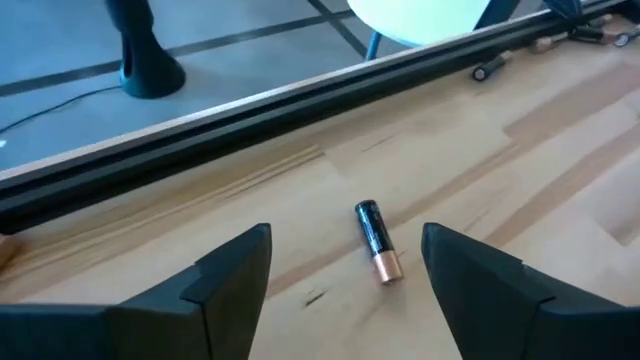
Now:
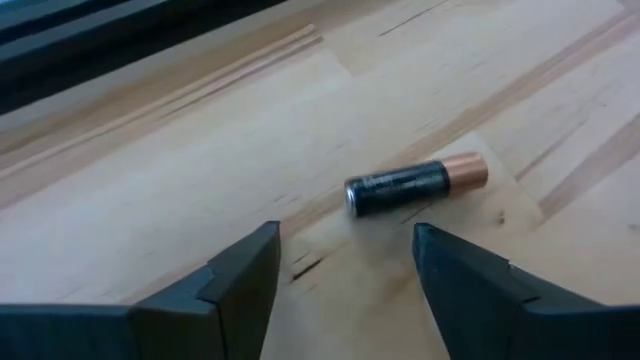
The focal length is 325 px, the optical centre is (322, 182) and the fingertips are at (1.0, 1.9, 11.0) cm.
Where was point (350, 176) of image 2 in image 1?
[346, 240]
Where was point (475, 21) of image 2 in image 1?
[421, 147]
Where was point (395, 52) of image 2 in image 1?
[371, 163]
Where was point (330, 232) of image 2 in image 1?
[331, 275]
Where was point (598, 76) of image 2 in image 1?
[496, 183]
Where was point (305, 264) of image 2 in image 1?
[313, 295]
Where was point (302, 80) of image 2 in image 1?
[313, 179]
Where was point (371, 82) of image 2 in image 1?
[355, 181]
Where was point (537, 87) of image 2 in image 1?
[459, 189]
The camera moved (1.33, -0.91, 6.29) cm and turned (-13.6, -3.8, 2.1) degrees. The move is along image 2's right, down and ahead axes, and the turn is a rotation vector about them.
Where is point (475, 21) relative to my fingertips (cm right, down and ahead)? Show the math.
In image 1: (421, 147)
Lens distortion: small
Corrected for the turn = (421, 147) rotated by (13.6, 3.8, -2.1) degrees = (449, 59)
Disparity in y = 59 - 21 = 38 px
Pixels from centre = 59 - 182 = -123 px
Depth = (focal length · move down - pixels from centre · move ahead) / disparity = (325 · (-0.91) - (-123) · 6.29) / 38 = (-295.75 - (-773.67)) / 38 = 477.92 / 38 = 12.6 cm
Right of the camera = (x - centre x) · depth / focal length = (475 - 322) · 12.6 / 325 = 5.9 cm
Down from the camera = (y - centre y) · depth / focal length = (21 - 182) · 12.6 / 325 = -6.2 cm
Offset = (right, down, depth) - fingertips = (5.9, -6.2, 12.6) - (1.0, 1.9, 11.0) = (4.9, -8.1, 1.6) cm
Between the fingers? no
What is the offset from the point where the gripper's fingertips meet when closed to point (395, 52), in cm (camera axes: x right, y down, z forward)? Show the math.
In image 1: (371, 163)
Lens distortion: small
Corrected for the turn = (371, 163) rotated by (13.6, 3.8, -2.1) degrees = (394, 80)
Disparity in y = 80 - 52 = 28 px
Pixels from centre = 80 - 182 = -102 px
Depth = (focal length · move down - pixels from centre · move ahead) / disparity = (325 · (-0.91) - (-102) · 6.29) / 28 = (-295.75 - (-641.58)) / 28 = 345.83 / 28 = 12.4 cm
Right of the camera = (x - centre x) · depth / focal length = (395 - 322) · 12.4 / 325 = 2.8 cm
Down from the camera = (y - centre y) · depth / focal length = (52 - 182) · 12.4 / 325 = -5.0 cm
Offset = (right, down, depth) - fingertips = (2.8, -5.0, 12.4) - (1.0, 1.9, 11.0) = (1.8, -6.9, 1.4) cm
Between the fingers? no
